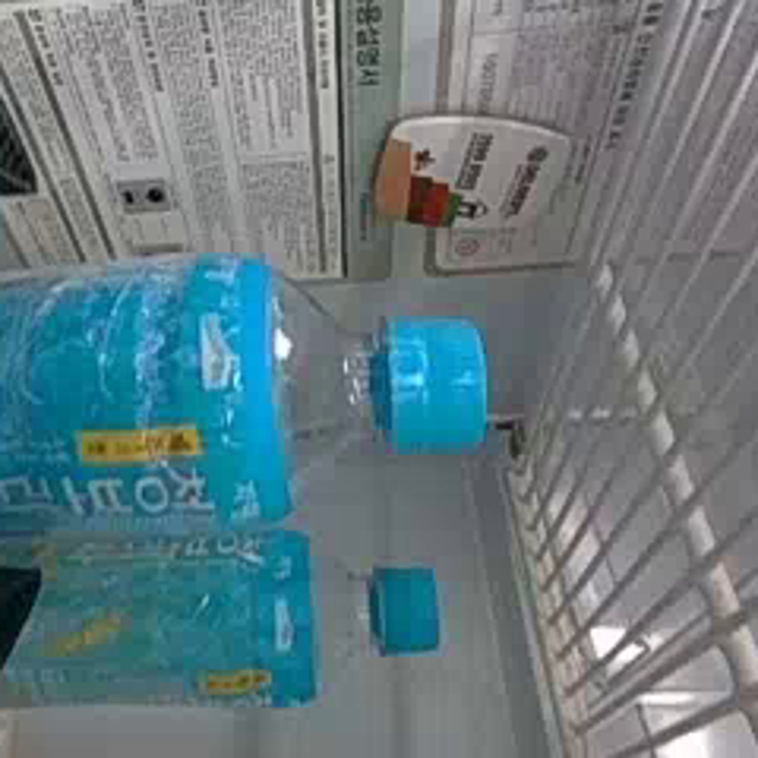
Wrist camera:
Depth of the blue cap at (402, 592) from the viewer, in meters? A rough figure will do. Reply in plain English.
Relative to the camera, the blue cap at (402, 592) sits at a depth of 0.24 meters.
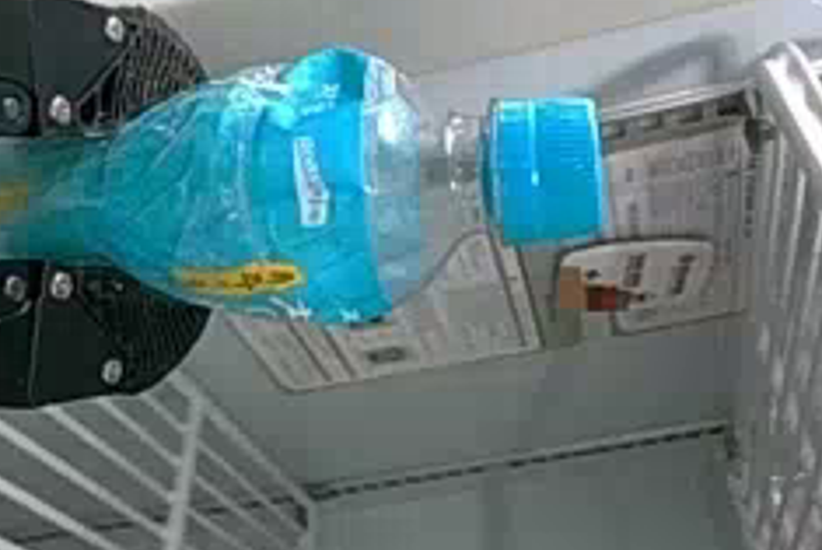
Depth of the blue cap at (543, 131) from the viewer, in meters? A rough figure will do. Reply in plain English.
Relative to the camera, the blue cap at (543, 131) sits at a depth of 0.11 meters.
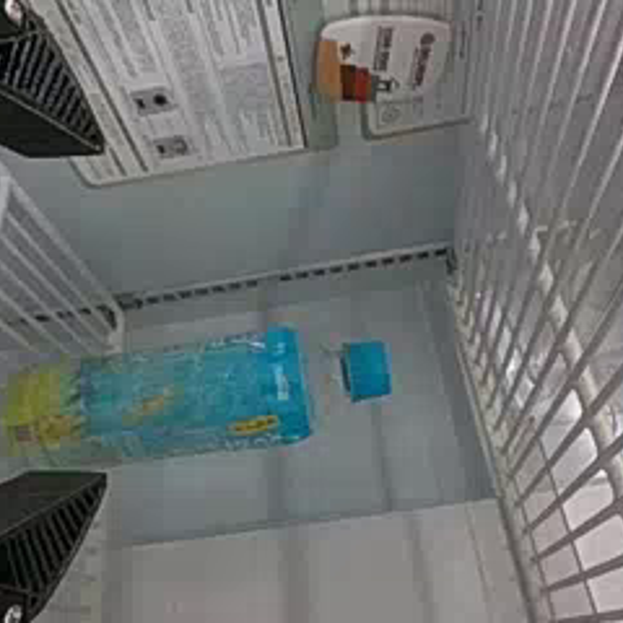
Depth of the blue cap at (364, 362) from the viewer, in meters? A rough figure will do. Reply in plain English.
Relative to the camera, the blue cap at (364, 362) sits at a depth of 0.29 meters.
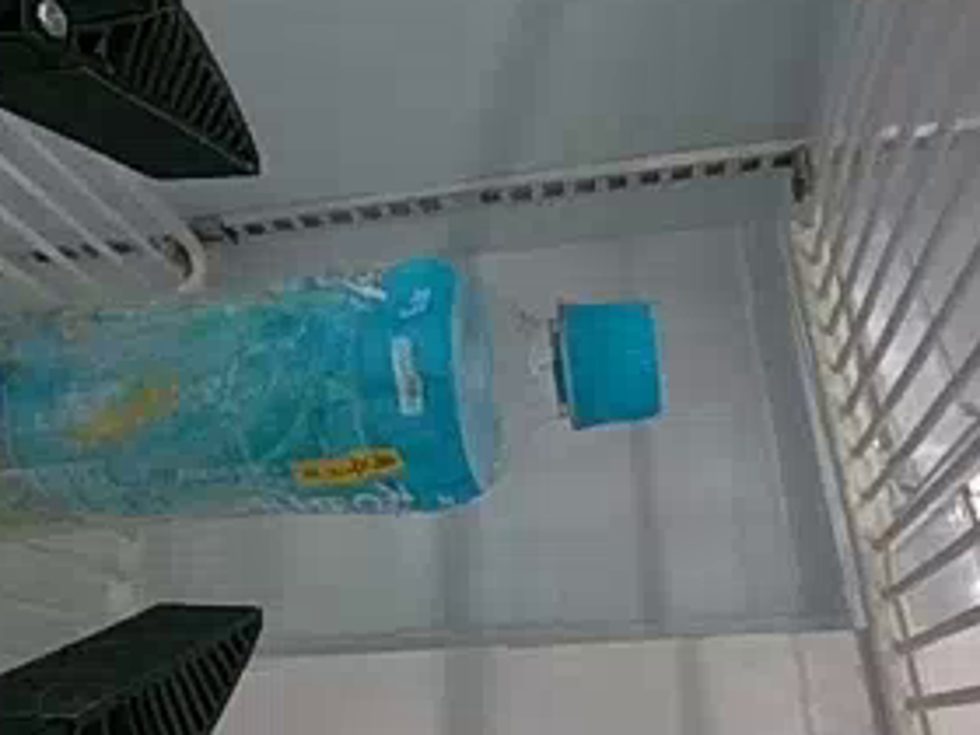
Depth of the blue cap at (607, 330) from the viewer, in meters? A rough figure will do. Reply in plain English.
Relative to the camera, the blue cap at (607, 330) sits at a depth of 0.18 meters.
